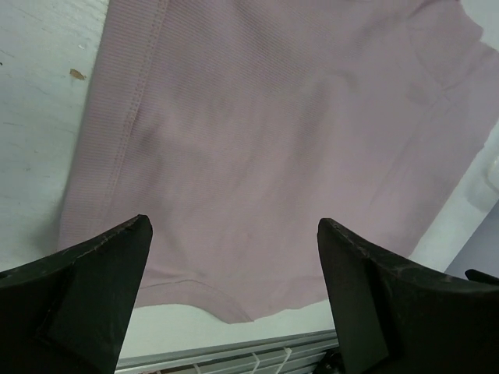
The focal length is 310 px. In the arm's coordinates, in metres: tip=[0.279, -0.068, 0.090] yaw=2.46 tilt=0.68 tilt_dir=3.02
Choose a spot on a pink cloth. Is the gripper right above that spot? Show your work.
Pink cloth: at (245, 121)
Going straight down, the gripper lands at: (173, 168)
Offset right in the image ≈ 0.056 m
Offset up in the image ≈ 0.022 m
Image right, in the arm's axes = (cos(yaw), sin(yaw)) = (cos(2.46), sin(2.46)) = (-0.777, 0.630)
Image up, in the arm's axes = (-sin(yaw), cos(yaw)) = (-0.630, -0.777)
Move = offset right × image right + offset up × image up = 0.056 × (-0.777, 0.630) + 0.022 × (-0.630, -0.777) = (-0.057, 0.018) m
Target = tip + move = (0.279, -0.068) + (-0.057, 0.018) = (0.222, -0.050) m
Length of the move = √((-0.057)² + 0.018²) = 0.060 m
Lined up (within 0.02 m)? 0.060 ≥ 0.02, so no
